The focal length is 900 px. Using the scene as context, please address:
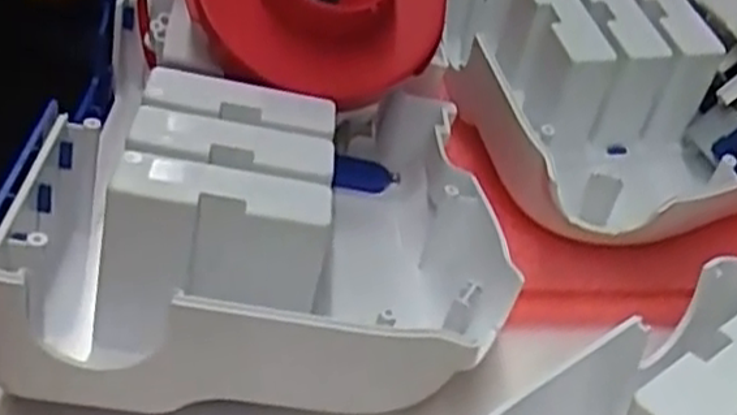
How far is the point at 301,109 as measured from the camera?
11.08 inches

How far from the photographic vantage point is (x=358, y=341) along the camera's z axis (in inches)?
9.32

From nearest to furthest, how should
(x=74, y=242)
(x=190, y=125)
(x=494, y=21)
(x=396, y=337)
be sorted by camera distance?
(x=396, y=337), (x=190, y=125), (x=74, y=242), (x=494, y=21)

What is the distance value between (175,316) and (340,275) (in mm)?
92

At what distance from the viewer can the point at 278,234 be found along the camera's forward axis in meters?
0.245

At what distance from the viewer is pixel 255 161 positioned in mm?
257

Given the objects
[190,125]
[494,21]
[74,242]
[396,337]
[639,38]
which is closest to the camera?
[396,337]

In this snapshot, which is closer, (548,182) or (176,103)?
(176,103)

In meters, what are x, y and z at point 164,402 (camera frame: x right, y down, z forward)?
(-0.055, 0.053, 0.250)

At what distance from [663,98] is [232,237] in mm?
191

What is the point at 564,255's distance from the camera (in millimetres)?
323

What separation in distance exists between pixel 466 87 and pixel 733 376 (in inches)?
7.37

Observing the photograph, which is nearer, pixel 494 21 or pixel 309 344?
pixel 309 344

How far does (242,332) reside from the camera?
0.233m

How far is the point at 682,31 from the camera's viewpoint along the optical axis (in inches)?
13.35

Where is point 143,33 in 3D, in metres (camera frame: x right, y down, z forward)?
(-0.080, -0.062, 0.321)

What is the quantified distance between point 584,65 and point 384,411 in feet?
0.487

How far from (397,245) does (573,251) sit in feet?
0.214

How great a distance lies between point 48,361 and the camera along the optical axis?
0.778 ft

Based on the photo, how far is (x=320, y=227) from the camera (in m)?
0.241

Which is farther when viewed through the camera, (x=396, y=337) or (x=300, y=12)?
(x=300, y=12)

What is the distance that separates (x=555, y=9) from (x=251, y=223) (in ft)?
0.534

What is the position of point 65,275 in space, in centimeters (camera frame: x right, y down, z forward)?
(-9.9, 2.2, 29.8)
